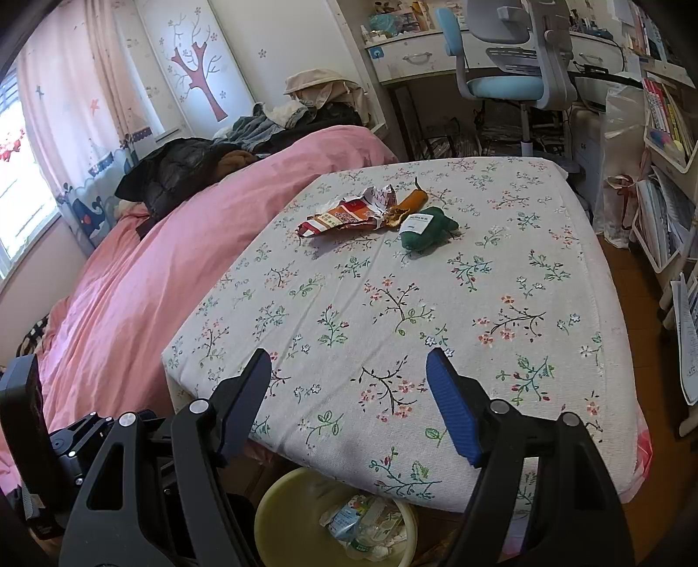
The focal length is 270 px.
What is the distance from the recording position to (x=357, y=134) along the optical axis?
730 millimetres

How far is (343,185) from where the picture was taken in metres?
0.490

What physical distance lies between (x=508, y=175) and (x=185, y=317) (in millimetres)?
527

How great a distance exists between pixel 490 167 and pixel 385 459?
0.430 m

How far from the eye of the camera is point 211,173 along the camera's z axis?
0.884 m

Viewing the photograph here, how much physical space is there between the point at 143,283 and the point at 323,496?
49.9 cm

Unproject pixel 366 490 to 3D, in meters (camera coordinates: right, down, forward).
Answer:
(0.013, 0.139, 0.141)

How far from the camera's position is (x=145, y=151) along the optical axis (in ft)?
3.459

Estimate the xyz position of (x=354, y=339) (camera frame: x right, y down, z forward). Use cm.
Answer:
(0.5, 4.7, 22.3)

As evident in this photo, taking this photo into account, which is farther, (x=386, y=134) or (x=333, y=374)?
(x=386, y=134)

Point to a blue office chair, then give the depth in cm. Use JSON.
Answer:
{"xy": [514, 87], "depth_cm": 50.0}

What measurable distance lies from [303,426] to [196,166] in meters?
1.005

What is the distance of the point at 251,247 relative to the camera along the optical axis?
1.382 feet

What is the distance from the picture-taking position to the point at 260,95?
1119mm

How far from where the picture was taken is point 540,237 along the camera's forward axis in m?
0.229

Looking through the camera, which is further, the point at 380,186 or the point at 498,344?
the point at 380,186

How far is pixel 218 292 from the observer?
354mm

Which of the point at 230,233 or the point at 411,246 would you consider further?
the point at 230,233

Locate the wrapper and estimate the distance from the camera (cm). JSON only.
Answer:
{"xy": [350, 216], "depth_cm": 34.4}
